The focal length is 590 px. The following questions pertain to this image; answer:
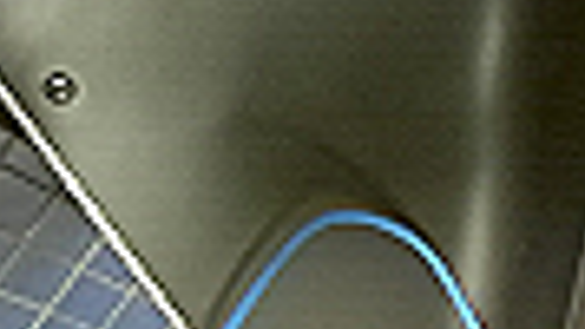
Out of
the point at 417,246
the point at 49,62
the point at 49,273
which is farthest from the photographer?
the point at 49,273

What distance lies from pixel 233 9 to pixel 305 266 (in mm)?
91

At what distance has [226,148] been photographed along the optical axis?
0.645ft

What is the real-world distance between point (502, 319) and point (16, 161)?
420mm

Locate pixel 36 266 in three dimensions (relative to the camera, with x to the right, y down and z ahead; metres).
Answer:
(-0.223, 0.089, 0.542)

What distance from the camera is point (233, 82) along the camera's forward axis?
19.2 cm

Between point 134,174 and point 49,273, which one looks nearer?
point 134,174

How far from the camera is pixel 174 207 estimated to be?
0.198 m

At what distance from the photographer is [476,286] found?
22.3 cm

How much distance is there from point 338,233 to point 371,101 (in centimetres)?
4.8

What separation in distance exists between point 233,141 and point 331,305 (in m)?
0.071

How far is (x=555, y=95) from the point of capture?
19.1cm

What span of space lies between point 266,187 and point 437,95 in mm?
68

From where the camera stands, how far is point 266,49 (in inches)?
7.53

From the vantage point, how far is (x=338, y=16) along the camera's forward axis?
19.2 centimetres

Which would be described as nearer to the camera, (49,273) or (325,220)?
(325,220)

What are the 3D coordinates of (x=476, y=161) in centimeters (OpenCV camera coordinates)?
(6.7, -0.1, 21.0)

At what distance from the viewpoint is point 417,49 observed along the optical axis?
19.8cm

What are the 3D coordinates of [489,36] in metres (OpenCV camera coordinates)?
(0.069, -0.045, 0.198)

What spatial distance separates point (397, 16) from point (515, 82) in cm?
4.8

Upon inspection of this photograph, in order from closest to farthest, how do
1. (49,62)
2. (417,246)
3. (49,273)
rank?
(49,62) → (417,246) → (49,273)

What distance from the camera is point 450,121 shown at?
0.674ft

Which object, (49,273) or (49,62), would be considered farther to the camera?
(49,273)
